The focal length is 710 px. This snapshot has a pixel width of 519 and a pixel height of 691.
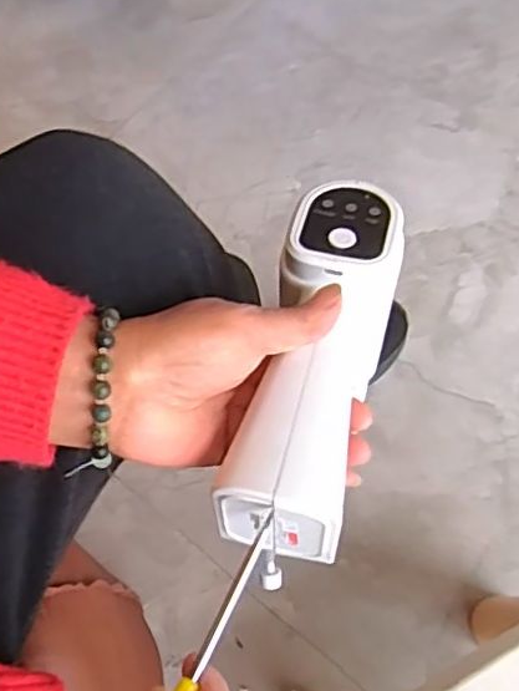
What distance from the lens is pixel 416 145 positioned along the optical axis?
914mm

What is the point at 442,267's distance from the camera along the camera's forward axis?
2.795ft

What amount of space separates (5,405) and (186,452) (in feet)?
0.257

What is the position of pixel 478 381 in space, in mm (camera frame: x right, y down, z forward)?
(244, 43, 797)

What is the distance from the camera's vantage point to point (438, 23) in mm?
991

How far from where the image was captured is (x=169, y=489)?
2.420 feet

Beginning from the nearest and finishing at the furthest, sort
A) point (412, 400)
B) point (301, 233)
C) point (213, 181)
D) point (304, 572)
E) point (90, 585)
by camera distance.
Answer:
point (301, 233), point (90, 585), point (304, 572), point (412, 400), point (213, 181)

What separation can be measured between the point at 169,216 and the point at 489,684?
0.377 m

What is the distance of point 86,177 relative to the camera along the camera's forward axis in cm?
32.0

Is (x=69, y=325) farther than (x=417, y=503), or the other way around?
(x=417, y=503)

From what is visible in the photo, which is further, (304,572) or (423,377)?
(423,377)

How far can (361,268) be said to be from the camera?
345mm

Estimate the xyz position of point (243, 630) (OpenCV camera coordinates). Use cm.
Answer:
(-1.7, 28.9, 68.5)

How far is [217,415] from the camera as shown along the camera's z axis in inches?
12.76

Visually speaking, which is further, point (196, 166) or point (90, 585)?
point (196, 166)

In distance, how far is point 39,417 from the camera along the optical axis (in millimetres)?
281

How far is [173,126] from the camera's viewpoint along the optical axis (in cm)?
90.2

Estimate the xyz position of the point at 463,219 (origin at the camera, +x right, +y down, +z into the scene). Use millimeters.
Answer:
(244, -147, 879)

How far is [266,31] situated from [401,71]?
183 millimetres

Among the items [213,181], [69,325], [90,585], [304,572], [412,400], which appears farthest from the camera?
[213,181]

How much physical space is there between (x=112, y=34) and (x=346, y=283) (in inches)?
29.84

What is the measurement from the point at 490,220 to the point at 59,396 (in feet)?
2.347

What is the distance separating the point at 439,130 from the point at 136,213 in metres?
0.689
